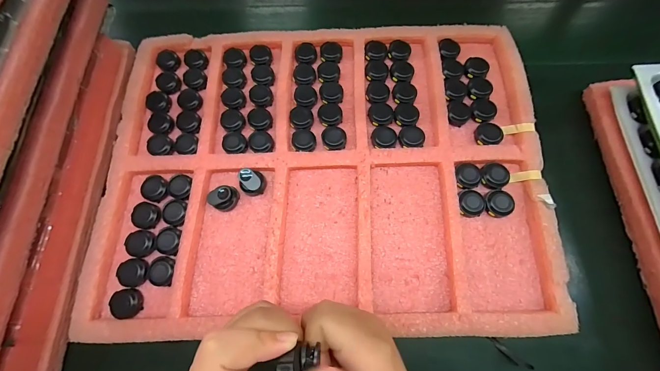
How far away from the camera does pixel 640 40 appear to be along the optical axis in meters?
0.862

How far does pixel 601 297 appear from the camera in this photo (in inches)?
12.10

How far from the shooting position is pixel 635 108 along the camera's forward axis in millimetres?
323

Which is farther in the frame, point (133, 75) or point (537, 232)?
point (133, 75)

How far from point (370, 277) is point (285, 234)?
0.105 meters

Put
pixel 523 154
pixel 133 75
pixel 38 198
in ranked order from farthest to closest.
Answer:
1. pixel 133 75
2. pixel 523 154
3. pixel 38 198

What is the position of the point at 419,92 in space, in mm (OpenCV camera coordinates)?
(116, -120, 371)

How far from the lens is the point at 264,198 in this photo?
0.337 meters

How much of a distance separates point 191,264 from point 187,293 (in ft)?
0.097

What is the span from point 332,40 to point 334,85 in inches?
2.64

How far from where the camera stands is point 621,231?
0.321 metres

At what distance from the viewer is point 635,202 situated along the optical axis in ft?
1.003

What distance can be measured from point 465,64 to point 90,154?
1.559 feet

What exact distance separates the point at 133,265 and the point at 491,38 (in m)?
0.524

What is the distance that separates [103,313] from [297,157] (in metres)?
0.268

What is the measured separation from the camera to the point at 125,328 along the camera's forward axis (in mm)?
290

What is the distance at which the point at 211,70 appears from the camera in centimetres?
37.6

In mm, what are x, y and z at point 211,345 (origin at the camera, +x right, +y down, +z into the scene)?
(-58, 79, 141)

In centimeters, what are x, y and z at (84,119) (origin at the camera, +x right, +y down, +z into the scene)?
(-28.2, -7.6, 32.7)

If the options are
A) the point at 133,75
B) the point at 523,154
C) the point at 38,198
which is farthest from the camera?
the point at 133,75

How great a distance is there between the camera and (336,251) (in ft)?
1.038

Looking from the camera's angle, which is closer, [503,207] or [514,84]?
[503,207]

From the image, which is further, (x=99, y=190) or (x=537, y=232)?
(x=99, y=190)
